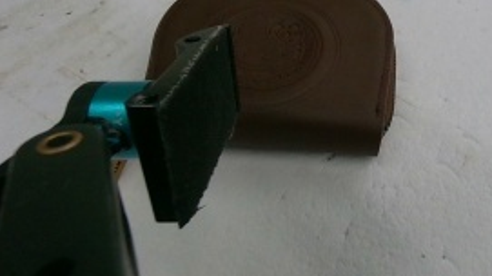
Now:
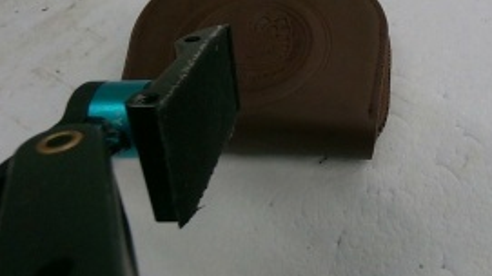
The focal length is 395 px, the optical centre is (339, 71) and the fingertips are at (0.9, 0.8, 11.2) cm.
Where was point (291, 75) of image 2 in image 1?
[303, 77]
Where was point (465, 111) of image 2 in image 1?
[465, 114]
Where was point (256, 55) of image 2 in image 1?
[271, 58]
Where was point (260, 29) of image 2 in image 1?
[274, 34]
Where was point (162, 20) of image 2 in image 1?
[181, 25]
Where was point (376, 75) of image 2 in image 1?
[382, 78]
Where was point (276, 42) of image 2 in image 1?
[290, 46]
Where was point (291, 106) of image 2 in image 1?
[303, 105]
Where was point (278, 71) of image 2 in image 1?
[291, 73]
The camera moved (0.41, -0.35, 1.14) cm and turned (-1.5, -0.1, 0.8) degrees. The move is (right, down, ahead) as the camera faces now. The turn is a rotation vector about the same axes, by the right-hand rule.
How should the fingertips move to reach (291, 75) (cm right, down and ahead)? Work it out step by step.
In image 1: (303, 77)
Lens distortion: small
Corrected for the turn = (303, 77) rotated by (1.5, 0.1, -0.8) degrees = (304, 67)
Parallax in x = 304 - 291 = 13 px
Pixels from centre = 304 - 339 = -35 px
Depth = (focal length * move right - pixels from centre * move ahead) / parallax = (395 * 0.41 - (-35) * 1.14) / 13 = (161.95 - (-39.9)) / 13 = 201.85 / 13 = 15.5 cm
Right of the camera = (x - centre x) * depth / focal length = (291 - 339) * 15.5 / 395 = -1.9 cm
Down from the camera = (y - centre y) * depth / focal length = (75 - 71) * 15.5 / 395 = 0.2 cm
Offset = (right, down, depth) - fingertips = (-1.9, 0.2, 15.5) - (0.9, 0.8, 11.2) = (-2.8, -0.6, 4.3) cm
If I closed now, would that point be between the fingertips? no
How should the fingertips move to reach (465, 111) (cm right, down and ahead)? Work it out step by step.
In image 1: (465, 114)
Lens distortion: small
Corrected for the turn = (465, 114) rotated by (1.5, 0.1, -0.8) degrees = (466, 102)
Parallax in y = 102 - 111 = -9 px, too small to triangulate
Depth ≈ 17.7 cm
Right of the camera = (x - centre x) * depth / focal length = (465 - 339) * 17.7 / 395 = 5.6 cm
Down from the camera = (y - centre y) * depth / focal length = (111 - 71) * 17.7 / 395 = 1.8 cm
Offset = (right, down, depth) - fingertips = (5.6, 1.8, 17.7) - (0.9, 0.8, 11.2) = (4.7, 1.0, 6.5) cm
If I closed now, would that point be between the fingertips? no
